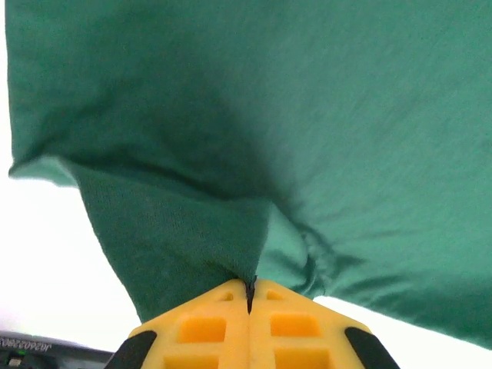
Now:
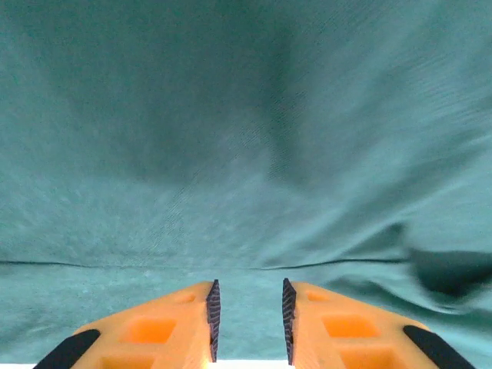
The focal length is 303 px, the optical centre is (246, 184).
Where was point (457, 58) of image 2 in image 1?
[396, 126]
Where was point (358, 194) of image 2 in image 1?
[336, 195]
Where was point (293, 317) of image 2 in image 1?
on the gripper
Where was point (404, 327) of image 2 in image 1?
on the gripper
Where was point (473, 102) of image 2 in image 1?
[404, 150]
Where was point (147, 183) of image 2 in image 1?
[218, 167]
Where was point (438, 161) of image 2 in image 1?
[384, 181]
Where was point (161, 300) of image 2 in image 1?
on the gripper
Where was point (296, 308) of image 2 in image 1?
on the gripper
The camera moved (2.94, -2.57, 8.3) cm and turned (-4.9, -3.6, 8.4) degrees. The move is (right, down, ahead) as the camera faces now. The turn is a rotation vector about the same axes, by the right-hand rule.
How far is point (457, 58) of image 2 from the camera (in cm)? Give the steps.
In image 1: (396, 126)
Lens distortion: small
Without the rotation = (396, 126) rotated by (4.9, 3.6, -8.4) degrees = (412, 72)
Shift in x = 412 - 457 = -45 px
Pixels from centre = 412 - 246 = 166 px
Depth = (focal length × move right - pixels from centre × move ahead) / shift = (303 × 2.94 - 166 × 8.3) / (-45) = (890.82 - 1377.8) / (-45) = -486.98 / (-45) = 10.8 cm
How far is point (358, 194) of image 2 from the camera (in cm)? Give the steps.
In image 1: (336, 195)
Lens distortion: small
Without the rotation = (336, 195) rotated by (4.9, 3.6, -8.4) degrees = (356, 154)
Shift in y = 154 - 194 = -40 px
Pixels from centre = 154 - 184 = -30 px
Depth = (focal length × move down - pixels from centre × move ahead) / shift = (303 × (-2.57) - (-30) × 8.3) / (-40) = (-778.71 - (-249)) / (-40) = -529.71 / (-40) = 13.2 cm
